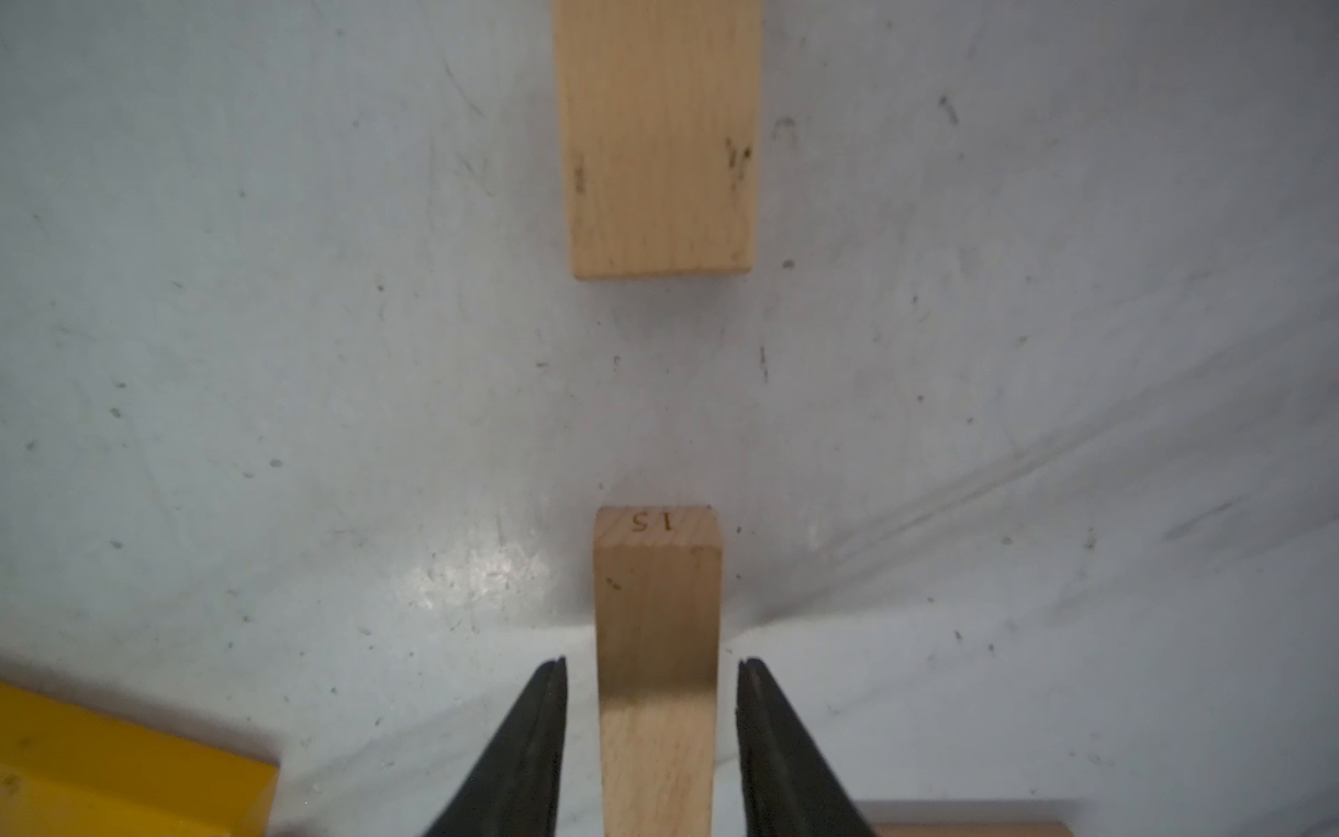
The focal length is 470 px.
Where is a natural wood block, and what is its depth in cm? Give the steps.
Position in the image: (657, 62)
Opposite edges: (561, 139), (755, 139)
Span in the image = 755 - 561 = 194 px
Actual span ≈ 2.9 cm
Distance from the camera = focal length · actual span / span in the image = 470 · 2.9 / 194 = 7.0 cm
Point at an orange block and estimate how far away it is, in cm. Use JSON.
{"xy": [164, 789], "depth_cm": 10.4}
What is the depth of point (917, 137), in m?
0.083
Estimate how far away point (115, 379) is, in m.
0.091
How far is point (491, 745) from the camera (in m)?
0.071
